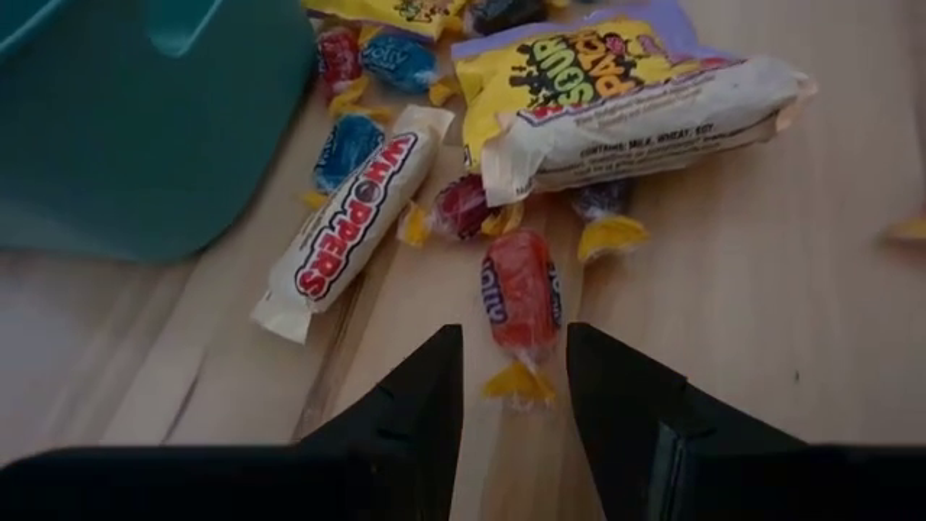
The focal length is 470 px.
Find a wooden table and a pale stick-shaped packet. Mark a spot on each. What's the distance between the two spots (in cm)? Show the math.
Wooden table: pixel (753, 290), depth ~ 11.4 cm
Pale stick-shaped packet: pixel (347, 217), depth ~ 13.1 cm
Offset in the image plane ~ 10.5 cm
Depth offset = 13.1 - 11.4 = 1.7 cm
Distance = sqrt(offset in the image plane**2 + depth offset**2) = sqrt(10.5**2 + 1.7**2) = 10.6 cm
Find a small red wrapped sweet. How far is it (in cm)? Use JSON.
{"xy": [520, 301], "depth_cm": 11.6}
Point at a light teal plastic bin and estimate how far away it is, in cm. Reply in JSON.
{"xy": [130, 117], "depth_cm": 11.3}
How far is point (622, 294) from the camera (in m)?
0.12
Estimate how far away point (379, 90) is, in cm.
17.4
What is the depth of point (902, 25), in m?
0.14
